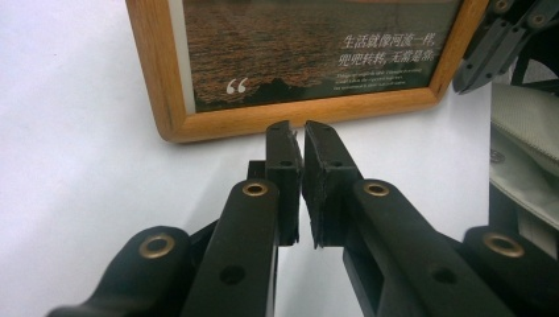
How far off is the spot at pixel (427, 48) from whoever took this picture? Measure in inches. Just the number.
Answer: 6.2
i need the depth for the spot at pixel (463, 180)
Measure in inches. Just the number.
Answer: 6.7
Estimate the camera's range to the spot at pixel (328, 15). Measure in inches. Just the number.
Answer: 5.0
Which is at less depth: the spot at pixel (396, 197) or the spot at pixel (104, 71)?
Answer: spot at pixel (396, 197)
Could you check if the spot at pixel (153, 16) is closer to the camera than 3 inches? Answer yes or no.
Answer: No.
How far from the camera would you say the spot at pixel (404, 229) is? Measure in inches. Just the number.
Answer: 2.4
How far does the spot at pixel (404, 229) sit from the spot at pixel (396, 197)? Measure in inches. Just the number.
Answer: 0.5
Please compute the straight-line distance between the spot at pixel (104, 71) and the spot at pixel (153, 16). Measure in inches. Just the number.
Answer: 3.0
